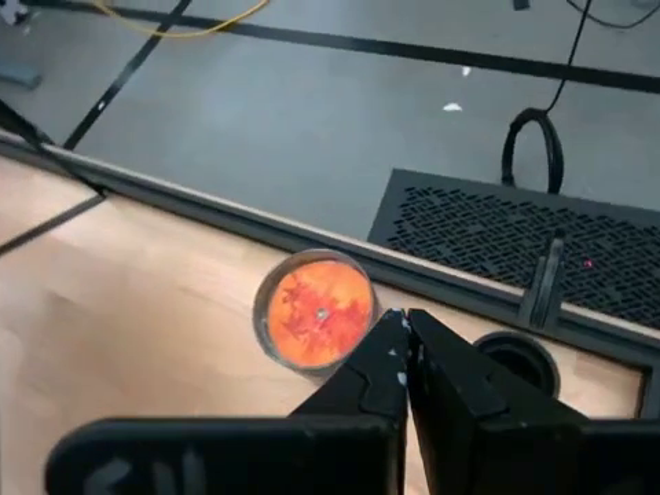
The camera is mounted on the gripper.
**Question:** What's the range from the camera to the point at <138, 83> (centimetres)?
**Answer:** about 204.3 cm

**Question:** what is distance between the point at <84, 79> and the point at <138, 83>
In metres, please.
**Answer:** about 0.323 m

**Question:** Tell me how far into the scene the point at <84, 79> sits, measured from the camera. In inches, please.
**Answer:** about 85.0 in

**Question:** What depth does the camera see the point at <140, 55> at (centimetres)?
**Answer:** about 213.4 cm

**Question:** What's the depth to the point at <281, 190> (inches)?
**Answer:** about 60.9 in

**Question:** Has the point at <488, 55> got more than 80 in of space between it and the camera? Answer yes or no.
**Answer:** no

